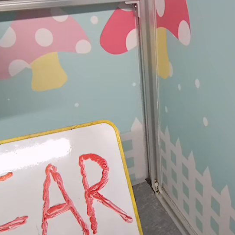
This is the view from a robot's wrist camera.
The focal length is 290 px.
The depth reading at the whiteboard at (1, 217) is 0.472 metres.
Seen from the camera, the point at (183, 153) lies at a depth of 0.634 metres.
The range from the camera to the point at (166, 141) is 0.722 metres.
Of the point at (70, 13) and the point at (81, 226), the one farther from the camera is the point at (70, 13).
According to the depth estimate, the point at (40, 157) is 0.499 metres from the camera.
